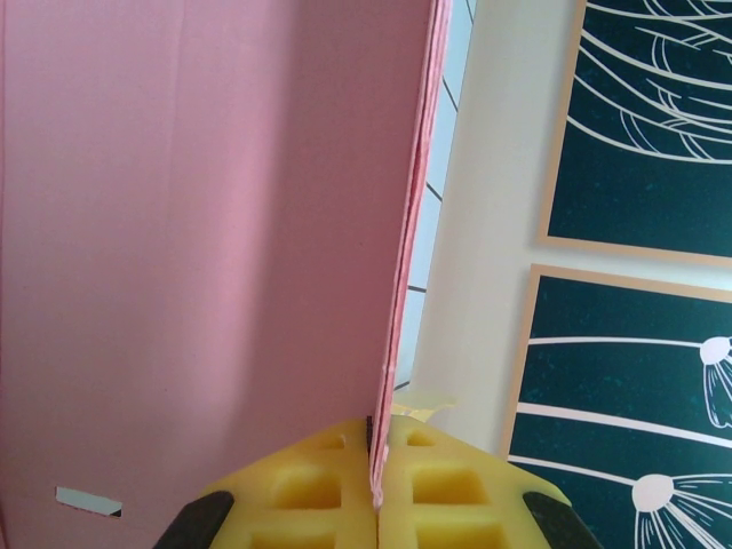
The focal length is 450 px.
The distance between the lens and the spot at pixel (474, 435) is 0.497 m.
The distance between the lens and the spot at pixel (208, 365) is 0.173 m.
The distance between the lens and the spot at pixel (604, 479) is 0.449 m.
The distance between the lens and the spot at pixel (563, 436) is 0.466 m.
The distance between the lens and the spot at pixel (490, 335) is 0.500 m.
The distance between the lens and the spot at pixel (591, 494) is 0.452 m.
